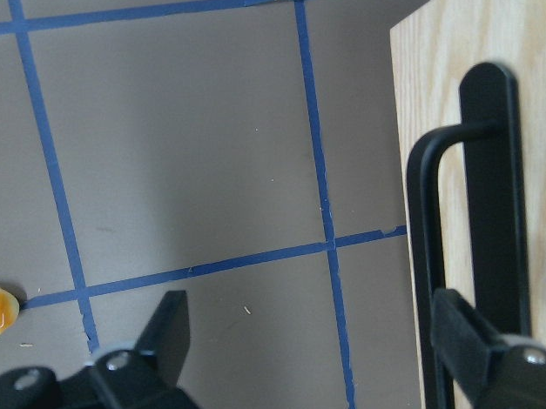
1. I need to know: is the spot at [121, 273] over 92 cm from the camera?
no
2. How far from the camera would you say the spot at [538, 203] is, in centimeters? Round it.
Close to 19 cm.
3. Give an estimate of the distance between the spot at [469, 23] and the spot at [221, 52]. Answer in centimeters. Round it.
approx 22 cm
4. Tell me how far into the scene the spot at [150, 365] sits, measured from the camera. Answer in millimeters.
Around 106 mm.
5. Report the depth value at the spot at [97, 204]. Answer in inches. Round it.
Its depth is about 15 in.
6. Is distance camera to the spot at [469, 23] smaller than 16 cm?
no
